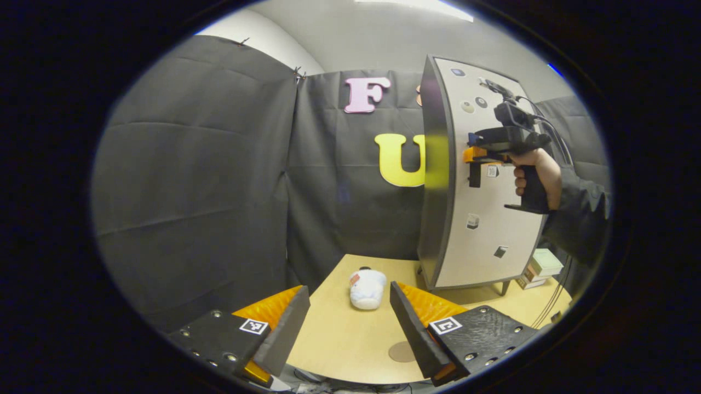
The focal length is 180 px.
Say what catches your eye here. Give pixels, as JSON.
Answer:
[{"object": "round brown coaster", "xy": [402, 351]}, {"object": "wooden table", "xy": [339, 339]}, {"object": "cable", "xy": [561, 283]}, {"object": "tall pale cabinet", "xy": [487, 230]}, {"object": "white plush toy", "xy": [367, 288]}, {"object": "handle", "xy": [536, 188]}]

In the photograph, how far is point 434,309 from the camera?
7.9 centimetres

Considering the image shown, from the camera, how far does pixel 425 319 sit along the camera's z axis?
71mm

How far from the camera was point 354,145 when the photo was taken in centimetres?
69.4
